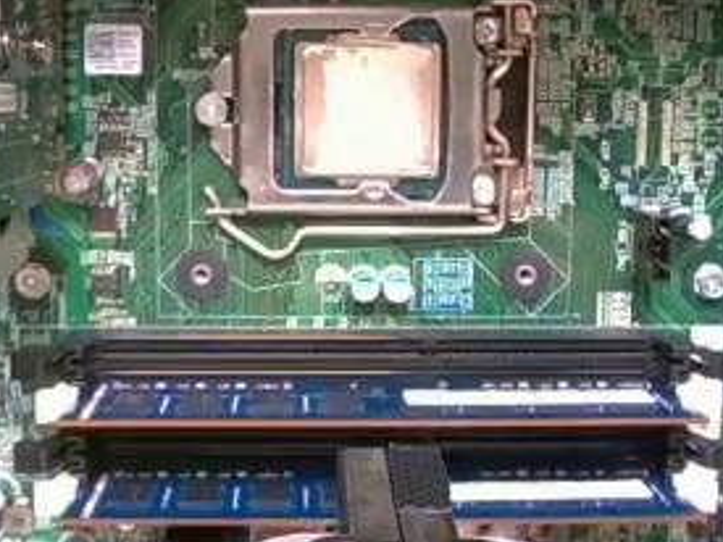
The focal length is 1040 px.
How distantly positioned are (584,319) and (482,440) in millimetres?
41

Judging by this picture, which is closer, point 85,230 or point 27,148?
point 27,148

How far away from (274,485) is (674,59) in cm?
13.2

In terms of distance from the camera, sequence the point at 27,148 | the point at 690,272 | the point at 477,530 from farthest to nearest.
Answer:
the point at 690,272 → the point at 477,530 → the point at 27,148

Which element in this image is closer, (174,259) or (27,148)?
(27,148)

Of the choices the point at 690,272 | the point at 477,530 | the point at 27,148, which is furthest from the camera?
the point at 690,272

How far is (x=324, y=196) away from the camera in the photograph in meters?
0.23

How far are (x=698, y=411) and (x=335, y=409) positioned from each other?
8.2 centimetres

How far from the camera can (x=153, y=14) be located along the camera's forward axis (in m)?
0.23

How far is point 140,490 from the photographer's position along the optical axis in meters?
0.23

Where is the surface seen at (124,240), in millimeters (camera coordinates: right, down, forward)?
(-55, -7, 238)

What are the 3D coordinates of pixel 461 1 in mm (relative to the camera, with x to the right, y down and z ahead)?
(22, -61, 233)

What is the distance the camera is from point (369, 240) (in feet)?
0.79

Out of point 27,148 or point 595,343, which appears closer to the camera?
point 27,148

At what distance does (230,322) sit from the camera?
9.54 inches

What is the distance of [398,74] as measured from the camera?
230 mm

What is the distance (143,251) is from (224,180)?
0.03 m

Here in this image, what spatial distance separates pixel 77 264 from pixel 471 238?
92 millimetres

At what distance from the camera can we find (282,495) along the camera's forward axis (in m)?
0.22

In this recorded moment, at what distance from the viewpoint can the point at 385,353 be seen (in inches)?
9.50

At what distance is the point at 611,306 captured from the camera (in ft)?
0.81

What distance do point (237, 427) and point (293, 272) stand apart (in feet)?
0.13

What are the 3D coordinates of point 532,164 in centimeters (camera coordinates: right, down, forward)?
(3.9, -2.5, 24.1)
